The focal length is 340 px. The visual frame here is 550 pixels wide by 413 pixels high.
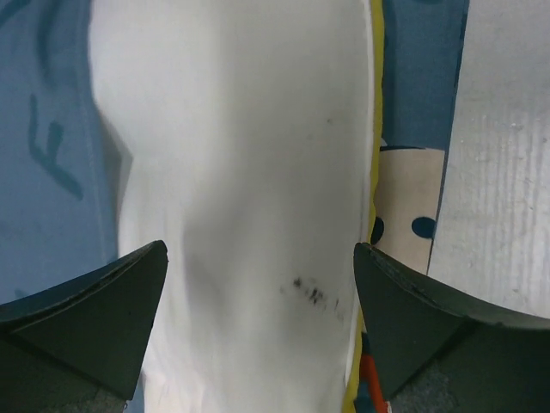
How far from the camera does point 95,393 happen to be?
0.090 m

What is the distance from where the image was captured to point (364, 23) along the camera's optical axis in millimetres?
173

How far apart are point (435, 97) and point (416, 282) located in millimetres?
126

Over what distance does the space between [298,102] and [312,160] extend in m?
0.032

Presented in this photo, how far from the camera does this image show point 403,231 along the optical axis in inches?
8.00

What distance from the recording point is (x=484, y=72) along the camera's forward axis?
175 millimetres

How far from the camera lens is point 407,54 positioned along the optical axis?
18.0 cm

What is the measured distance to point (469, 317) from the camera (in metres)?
0.070

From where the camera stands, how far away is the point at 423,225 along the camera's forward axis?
0.652 feet

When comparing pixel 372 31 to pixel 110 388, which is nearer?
pixel 110 388

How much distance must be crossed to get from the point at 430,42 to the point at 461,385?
171 millimetres

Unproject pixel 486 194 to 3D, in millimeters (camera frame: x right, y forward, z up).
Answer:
(116, 185, 8)

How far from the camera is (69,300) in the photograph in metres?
0.081

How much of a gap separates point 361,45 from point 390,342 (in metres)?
0.145

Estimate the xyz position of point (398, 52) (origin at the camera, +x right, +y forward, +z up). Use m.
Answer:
(0.066, 0.181, 0.084)

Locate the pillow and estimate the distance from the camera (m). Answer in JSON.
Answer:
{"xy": [249, 155], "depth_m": 0.192}

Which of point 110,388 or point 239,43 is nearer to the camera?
point 110,388

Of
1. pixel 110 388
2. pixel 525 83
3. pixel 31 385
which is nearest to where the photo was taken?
pixel 31 385
